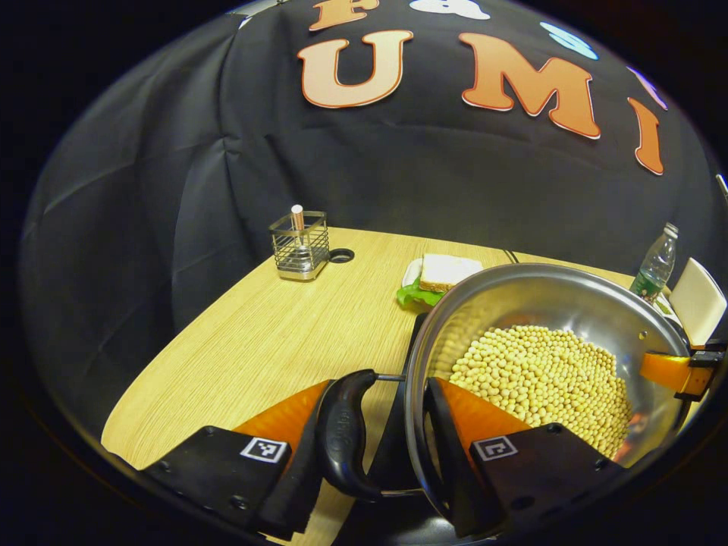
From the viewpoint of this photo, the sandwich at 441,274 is 35.1 cm away.
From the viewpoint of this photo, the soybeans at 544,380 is 13.6 cm away.
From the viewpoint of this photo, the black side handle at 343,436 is 7.8 cm away.
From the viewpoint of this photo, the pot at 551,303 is 18.8 cm away.
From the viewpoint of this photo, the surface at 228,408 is 19.6 cm away.
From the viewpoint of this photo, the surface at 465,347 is 18.3 cm away.
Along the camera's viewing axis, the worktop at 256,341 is 29.2 cm out.
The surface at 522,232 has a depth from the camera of 53.5 cm.
